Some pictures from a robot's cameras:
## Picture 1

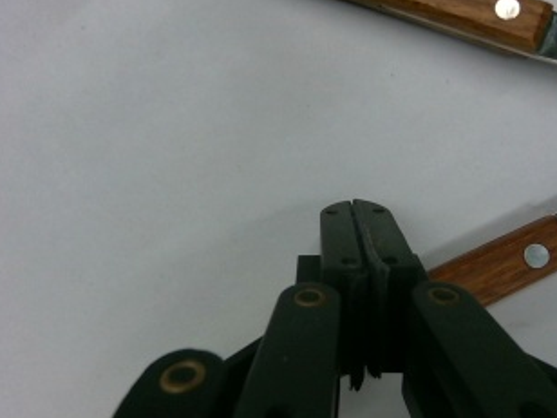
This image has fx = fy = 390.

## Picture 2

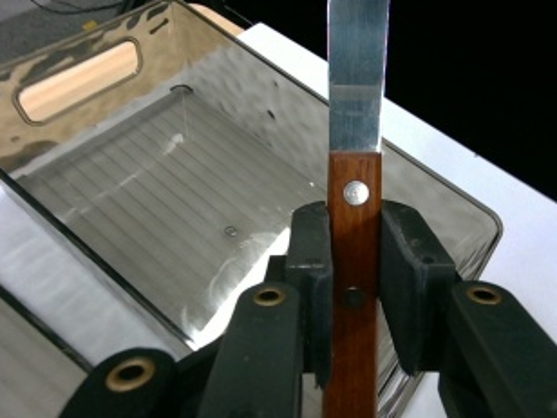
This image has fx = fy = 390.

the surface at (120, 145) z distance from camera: 29.9 centimeters
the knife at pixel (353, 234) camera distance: 9.3 centimeters
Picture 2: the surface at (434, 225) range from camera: 24.0 centimeters
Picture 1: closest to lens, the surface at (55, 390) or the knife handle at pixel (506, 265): The knife handle at pixel (506, 265)
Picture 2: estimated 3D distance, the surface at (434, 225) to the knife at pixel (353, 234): 16.8 centimeters
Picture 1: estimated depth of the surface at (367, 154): 11.1 centimeters
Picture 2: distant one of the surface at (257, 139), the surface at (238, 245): The surface at (257, 139)
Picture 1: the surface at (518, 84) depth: 10.4 centimeters
